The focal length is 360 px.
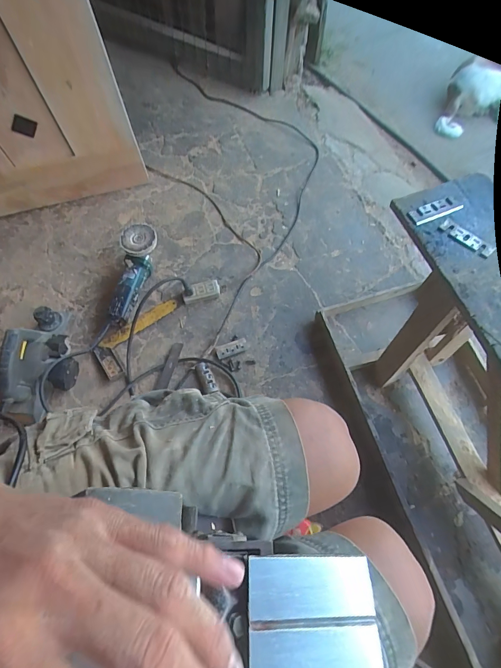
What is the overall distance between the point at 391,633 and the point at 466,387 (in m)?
0.710

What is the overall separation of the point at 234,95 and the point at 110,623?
5.416 ft

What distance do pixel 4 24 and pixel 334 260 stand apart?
895mm

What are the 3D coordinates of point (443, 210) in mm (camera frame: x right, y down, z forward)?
(301, -192, 564)

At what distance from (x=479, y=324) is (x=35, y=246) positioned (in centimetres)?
117.9

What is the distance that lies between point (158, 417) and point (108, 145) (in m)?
0.961

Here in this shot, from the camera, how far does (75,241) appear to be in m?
1.099

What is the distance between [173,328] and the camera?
954mm

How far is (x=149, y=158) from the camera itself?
1281 millimetres

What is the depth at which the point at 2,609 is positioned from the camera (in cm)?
13.4

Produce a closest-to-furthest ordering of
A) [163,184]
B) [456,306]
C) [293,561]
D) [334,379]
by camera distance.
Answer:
[293,561] → [456,306] → [334,379] → [163,184]

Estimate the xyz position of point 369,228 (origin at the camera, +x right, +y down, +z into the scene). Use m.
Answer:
(0.357, -0.317, 1.088)

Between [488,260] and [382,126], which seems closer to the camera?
[488,260]

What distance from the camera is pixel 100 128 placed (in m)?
0.985

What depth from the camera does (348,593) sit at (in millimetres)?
250

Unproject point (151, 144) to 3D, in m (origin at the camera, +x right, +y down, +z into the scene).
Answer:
(-0.358, -0.689, 1.314)

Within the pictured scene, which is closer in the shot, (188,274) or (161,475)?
(161,475)

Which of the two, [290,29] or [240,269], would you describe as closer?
[240,269]

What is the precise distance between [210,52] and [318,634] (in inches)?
74.89

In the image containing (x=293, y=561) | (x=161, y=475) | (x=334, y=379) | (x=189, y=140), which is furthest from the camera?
(x=189, y=140)

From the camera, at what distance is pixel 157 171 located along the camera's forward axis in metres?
1.237

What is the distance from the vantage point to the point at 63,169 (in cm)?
106.5

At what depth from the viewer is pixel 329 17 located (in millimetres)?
1889
